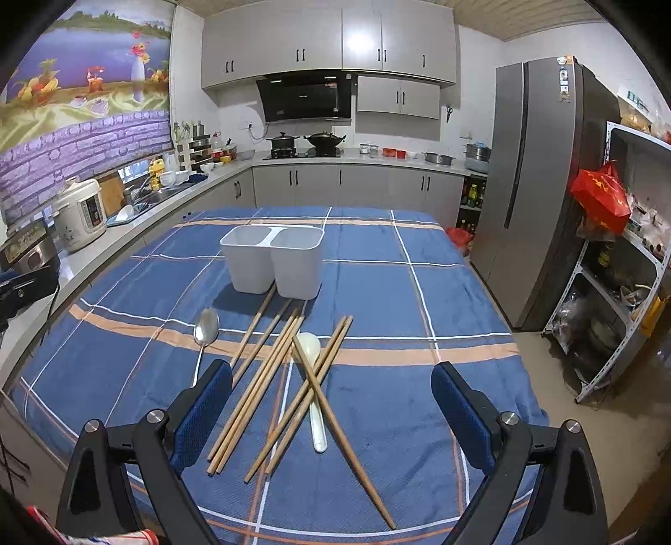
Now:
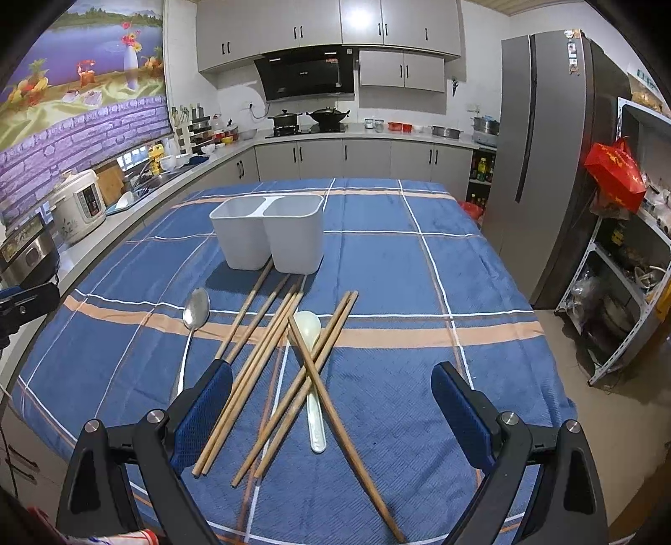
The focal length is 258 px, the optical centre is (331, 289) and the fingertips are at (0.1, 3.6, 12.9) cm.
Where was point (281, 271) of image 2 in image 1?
[284, 296]
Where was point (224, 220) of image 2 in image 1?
[234, 247]
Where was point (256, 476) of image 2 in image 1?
[267, 472]
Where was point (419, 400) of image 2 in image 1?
[406, 409]
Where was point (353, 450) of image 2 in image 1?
[350, 449]
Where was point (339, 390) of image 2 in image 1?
[337, 400]
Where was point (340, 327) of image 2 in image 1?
[337, 347]
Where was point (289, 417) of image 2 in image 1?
[294, 423]
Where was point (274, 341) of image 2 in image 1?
[280, 358]
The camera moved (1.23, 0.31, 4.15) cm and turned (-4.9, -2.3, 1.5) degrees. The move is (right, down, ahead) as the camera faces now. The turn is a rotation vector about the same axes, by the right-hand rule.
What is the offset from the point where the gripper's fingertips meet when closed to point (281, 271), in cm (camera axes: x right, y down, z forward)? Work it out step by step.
Match in image 1: (284, 296)
Lens distortion: small
With the camera's turn undone = (284, 296) rotated by (4.9, 2.3, -1.5) degrees = (294, 275)
Parallax in x = 294 - 281 = 13 px
Pixels from centre = 294 - 331 = -37 px
Depth = (focal length · move right - pixels from centre · move ahead) / parallax = (258 · 1.23 - (-37) · 4.15) / 13 = (317.34 - (-153.55)) / 13 = 470.89 / 13 = 36.2 cm
Right of the camera = (x - centre x) · depth / focal length = (281 - 331) · 36.2 / 258 = -7.0 cm
Down from the camera = (y - centre y) · depth / focal length = (271 - 289) · 36.2 / 258 = -2.5 cm
Offset = (right, down, depth) - fingertips = (-7.0, -2.5, 36.2) - (0.1, 3.6, 12.9) = (-7.1, -6.1, 23.3) cm
Is that point where the fingertips would close? no
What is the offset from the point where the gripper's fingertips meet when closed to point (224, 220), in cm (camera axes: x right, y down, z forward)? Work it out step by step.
Match in image 1: (234, 247)
Lens distortion: too large to triangulate
Estimated depth ≈ 30.7 cm
Right of the camera ≈ -13.9 cm
Down from the camera ≈ -9.1 cm
Offset = (right, down, depth) - fingertips = (-13.9, -9.1, 30.7) - (0.1, 3.6, 12.9) = (-14.0, -12.7, 17.8) cm
Is that point where the fingertips would close? no
